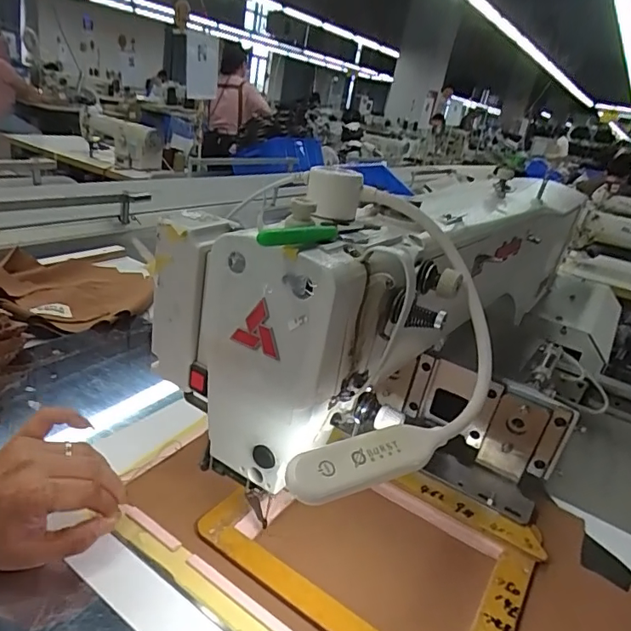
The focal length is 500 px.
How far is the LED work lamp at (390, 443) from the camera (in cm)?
33.0
